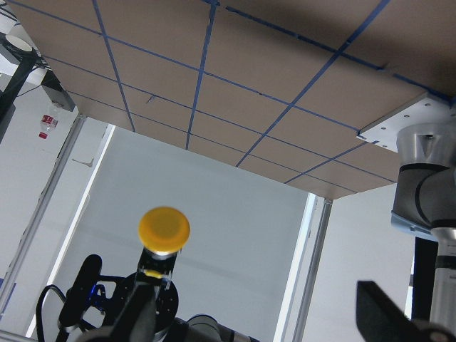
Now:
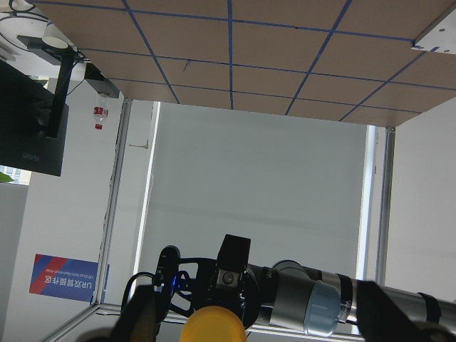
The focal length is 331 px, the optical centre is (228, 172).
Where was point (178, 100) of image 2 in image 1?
[134, 129]
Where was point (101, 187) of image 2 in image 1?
[29, 197]
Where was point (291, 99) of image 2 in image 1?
[244, 154]
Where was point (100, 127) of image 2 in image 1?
[45, 136]
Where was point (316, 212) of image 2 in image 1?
[248, 265]
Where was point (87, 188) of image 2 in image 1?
[12, 195]
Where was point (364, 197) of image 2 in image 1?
[295, 258]
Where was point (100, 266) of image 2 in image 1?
[4, 283]
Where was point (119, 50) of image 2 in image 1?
[85, 68]
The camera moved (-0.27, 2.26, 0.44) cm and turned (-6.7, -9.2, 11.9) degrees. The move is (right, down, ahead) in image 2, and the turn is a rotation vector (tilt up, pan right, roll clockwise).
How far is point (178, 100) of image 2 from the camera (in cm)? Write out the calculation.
Match in image 1: (134, 129)
Lens distortion: small
Without the rotation = (134, 129) rotated by (6.7, 9.2, -11.9) degrees = (177, 106)
Parallax in y = 106 - 100 = 6 px, too small to triangulate
Depth by eye ~ 142.2 cm
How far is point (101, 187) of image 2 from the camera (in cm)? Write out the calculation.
Match in image 1: (29, 197)
Lens distortion: small
Without the rotation = (29, 197) rotated by (6.7, 9.2, -11.9) degrees = (101, 190)
Parallax in y = 190 - 187 = 3 px, too small to triangulate
Depth by eye ~ 252.8 cm
